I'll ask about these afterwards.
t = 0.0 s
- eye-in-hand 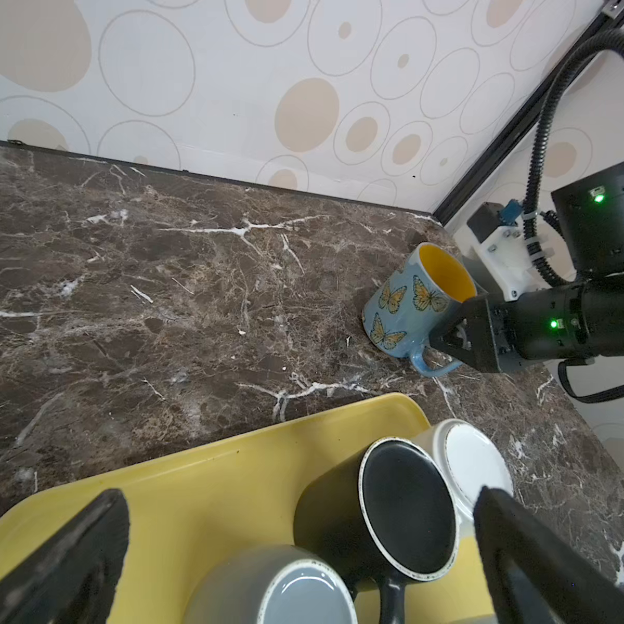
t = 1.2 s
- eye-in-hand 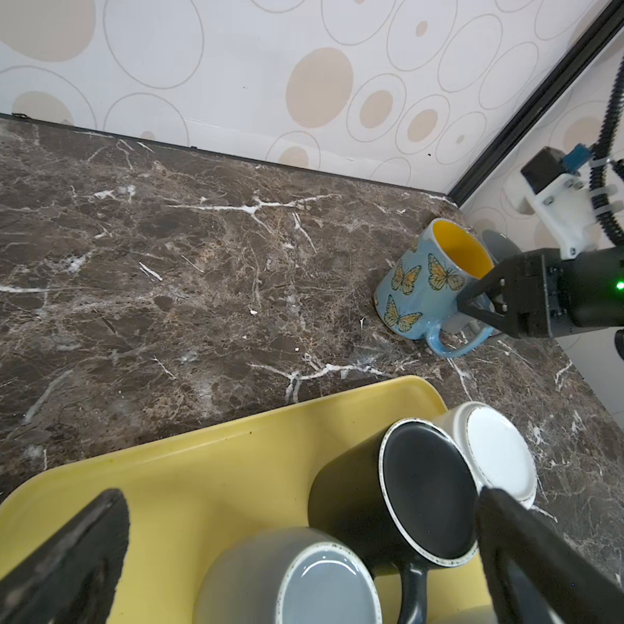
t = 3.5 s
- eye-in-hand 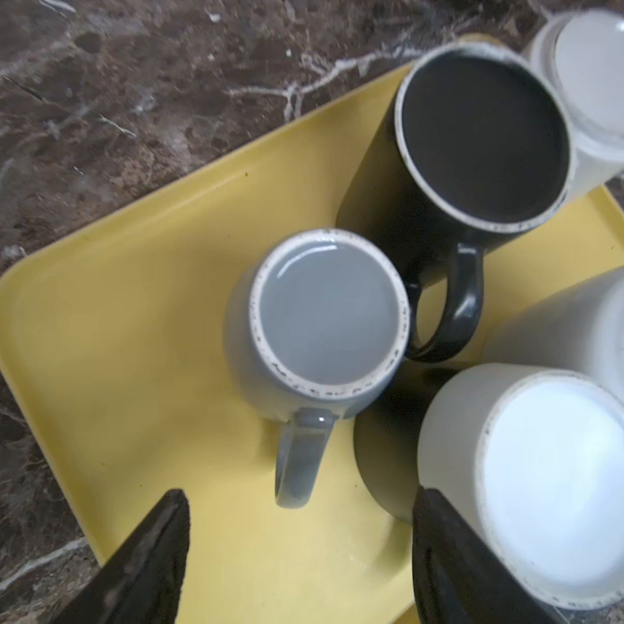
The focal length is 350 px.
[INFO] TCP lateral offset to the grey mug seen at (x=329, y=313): Right: 1.0 centimeters
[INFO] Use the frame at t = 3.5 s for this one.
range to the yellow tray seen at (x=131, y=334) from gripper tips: 14.7 centimeters
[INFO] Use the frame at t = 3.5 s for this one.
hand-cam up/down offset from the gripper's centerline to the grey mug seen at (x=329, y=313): Up: 3.6 centimeters
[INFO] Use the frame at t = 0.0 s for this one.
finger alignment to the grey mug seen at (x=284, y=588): Left: 0.8 centimeters, then down: 9.5 centimeters
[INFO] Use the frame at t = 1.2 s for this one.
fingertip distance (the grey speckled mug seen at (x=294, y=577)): 8.2 centimeters
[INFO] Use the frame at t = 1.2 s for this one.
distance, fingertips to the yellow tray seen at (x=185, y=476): 18.4 centimeters
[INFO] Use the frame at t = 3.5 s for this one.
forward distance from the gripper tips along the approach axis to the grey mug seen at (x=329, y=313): 4.0 centimeters
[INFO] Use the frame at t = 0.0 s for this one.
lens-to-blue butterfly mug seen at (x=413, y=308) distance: 38.7 centimeters
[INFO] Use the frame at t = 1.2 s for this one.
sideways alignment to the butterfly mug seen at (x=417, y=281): Right: 13.0 centimeters
